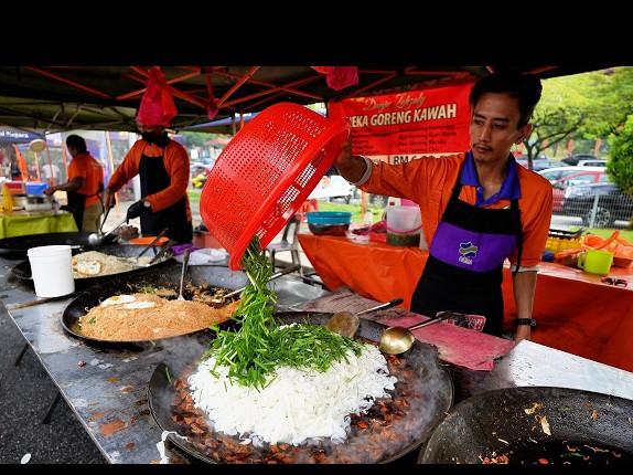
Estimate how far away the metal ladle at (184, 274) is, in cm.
259.0
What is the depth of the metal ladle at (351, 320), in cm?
185.6
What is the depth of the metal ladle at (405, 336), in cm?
169.0
